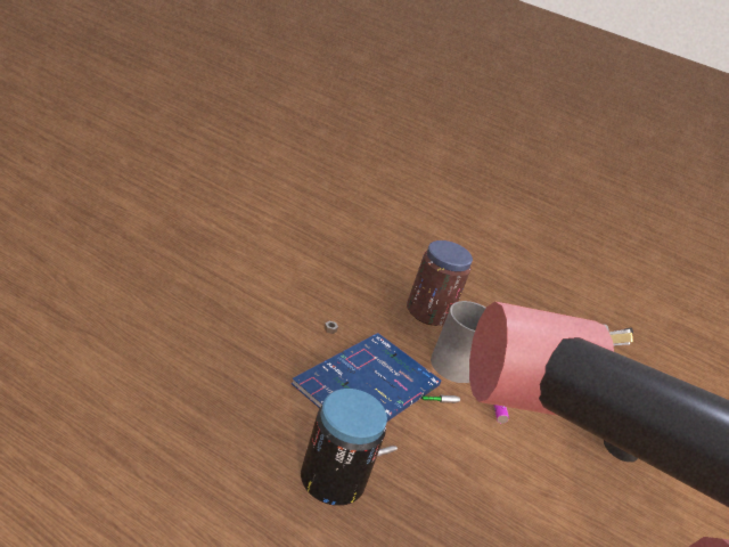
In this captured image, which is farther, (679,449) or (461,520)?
(461,520)

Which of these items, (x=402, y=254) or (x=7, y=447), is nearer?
(x=7, y=447)

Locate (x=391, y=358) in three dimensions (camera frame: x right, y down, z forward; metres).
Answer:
(0.042, 0.134, 1.049)

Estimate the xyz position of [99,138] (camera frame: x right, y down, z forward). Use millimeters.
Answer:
(-576, -294, 1449)

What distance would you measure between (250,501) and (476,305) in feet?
1.570

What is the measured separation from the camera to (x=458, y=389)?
1043mm

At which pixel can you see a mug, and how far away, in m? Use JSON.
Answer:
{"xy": [457, 341], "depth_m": 1.021}

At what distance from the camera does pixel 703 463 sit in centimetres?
53.8

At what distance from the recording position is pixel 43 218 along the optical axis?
1.150 metres

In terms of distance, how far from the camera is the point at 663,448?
0.564 m

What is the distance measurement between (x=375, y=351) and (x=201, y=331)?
271 millimetres

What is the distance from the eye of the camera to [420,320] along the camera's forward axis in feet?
3.814

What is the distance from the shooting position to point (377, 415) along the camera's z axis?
0.773 m

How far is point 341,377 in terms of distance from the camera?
0.982m

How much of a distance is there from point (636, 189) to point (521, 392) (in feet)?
5.185

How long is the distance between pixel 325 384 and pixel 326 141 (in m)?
0.938

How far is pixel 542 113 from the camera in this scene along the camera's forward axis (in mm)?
2507

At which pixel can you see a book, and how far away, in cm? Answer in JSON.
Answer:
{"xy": [370, 375], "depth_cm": 100.2}

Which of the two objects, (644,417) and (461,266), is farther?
(461,266)

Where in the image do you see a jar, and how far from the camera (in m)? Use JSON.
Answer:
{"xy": [439, 282], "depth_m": 1.116}
